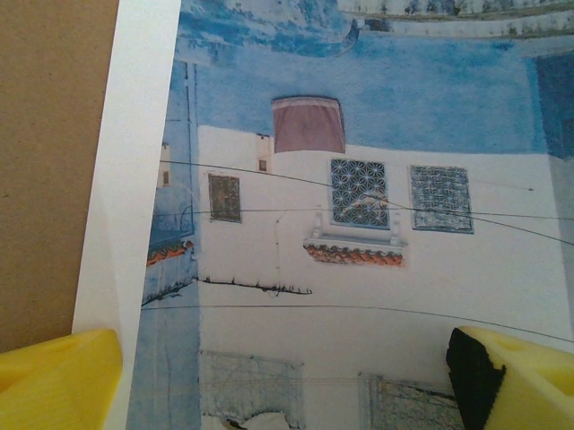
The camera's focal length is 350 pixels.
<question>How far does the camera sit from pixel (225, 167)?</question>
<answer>10 centimetres</answer>
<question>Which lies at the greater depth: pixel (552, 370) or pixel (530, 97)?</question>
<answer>pixel (530, 97)</answer>
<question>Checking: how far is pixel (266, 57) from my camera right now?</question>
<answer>11 centimetres</answer>
